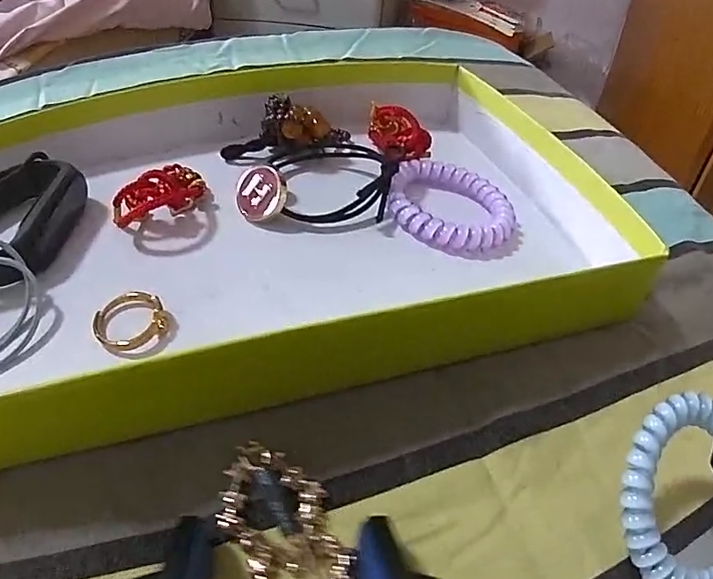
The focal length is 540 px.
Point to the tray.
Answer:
(207,385)

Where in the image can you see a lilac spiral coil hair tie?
[455,210]

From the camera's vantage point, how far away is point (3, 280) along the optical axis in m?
0.155

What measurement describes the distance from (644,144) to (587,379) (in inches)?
42.79

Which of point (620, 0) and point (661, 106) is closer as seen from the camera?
point (661, 106)

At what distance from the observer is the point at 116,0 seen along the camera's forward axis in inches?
31.42

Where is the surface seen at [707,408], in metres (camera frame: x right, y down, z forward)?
(0.094, 0.026, 0.120)

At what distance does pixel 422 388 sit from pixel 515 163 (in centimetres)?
13.2

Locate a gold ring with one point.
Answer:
[130, 325]

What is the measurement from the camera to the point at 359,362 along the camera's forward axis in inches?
5.42

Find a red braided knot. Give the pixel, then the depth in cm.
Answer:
[161,194], 17.6 cm

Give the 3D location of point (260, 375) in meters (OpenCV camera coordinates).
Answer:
(-0.023, 0.020, 0.126)

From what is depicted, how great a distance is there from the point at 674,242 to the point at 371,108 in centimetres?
15.9

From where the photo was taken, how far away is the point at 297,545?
0.115m

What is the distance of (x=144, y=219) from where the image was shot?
7.47 inches

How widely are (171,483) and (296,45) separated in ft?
0.992

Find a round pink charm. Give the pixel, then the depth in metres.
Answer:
[260,194], 0.188 metres

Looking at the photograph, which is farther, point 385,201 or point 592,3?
point 592,3

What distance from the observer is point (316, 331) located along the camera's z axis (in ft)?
0.397

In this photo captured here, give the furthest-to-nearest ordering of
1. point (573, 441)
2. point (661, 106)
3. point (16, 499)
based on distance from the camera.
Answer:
point (661, 106)
point (573, 441)
point (16, 499)

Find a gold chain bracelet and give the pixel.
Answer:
(295, 560)

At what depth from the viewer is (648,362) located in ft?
0.565

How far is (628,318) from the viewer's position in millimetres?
183
